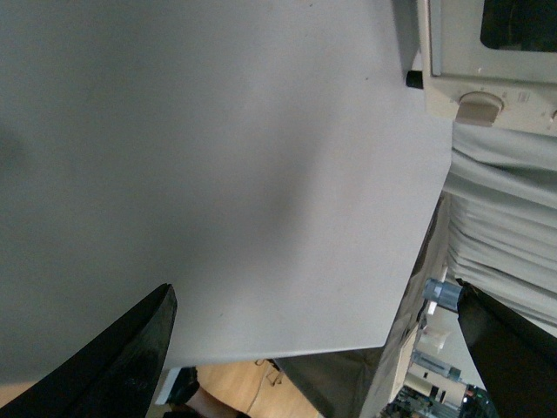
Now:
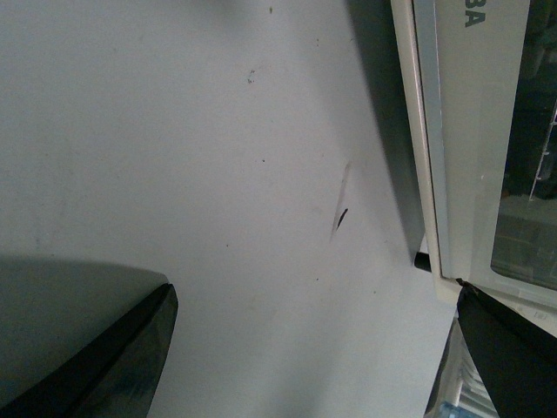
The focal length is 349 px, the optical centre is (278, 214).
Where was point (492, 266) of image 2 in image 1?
[481, 40]
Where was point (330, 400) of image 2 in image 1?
[328, 169]
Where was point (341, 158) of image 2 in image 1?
out of view
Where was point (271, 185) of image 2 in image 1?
out of view
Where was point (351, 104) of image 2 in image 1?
out of view
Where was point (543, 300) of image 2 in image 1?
[528, 74]
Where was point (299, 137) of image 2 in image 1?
out of view
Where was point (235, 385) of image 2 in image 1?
[243, 67]
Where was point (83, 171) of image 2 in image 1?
out of view
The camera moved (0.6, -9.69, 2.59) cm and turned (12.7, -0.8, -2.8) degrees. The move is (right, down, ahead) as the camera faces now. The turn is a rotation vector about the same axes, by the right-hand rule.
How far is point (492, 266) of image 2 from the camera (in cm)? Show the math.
In image 1: (481, 40)
Lens distortion: small
Corrected for the turn = (481, 40) rotated by (-12.7, 0.8, 2.8) degrees = (478, 137)
Shift in y = 137 − 266 = -129 px
Pixels from centre = 137 − 214 = -77 px
Depth = (focal length × move down − pixels from centre × move ahead) / shift = (349 × (-9.69) − (-77) × 2.59) / (-129) = (-3381.81 − (-199.43)) / (-129) = -3182.38 / (-129) = 24.7 cm
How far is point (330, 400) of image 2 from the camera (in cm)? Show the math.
In image 1: (328, 169)
Lens distortion: small
Corrected for the turn = (328, 169) rotated by (-12.7, 0.8, 2.8) degrees = (333, 249)
Shift in y = 249 − 400 = -151 px
Pixels from centre = 249 − 214 = 35 px
Depth = (focal length × move down − pixels from centre × move ahead) / shift = (349 × (-9.69) − 35 × 2.59) / (-151) = (-3381.81 − 90.65) / (-151) = -3472.46 / (-151) = 23.0 cm
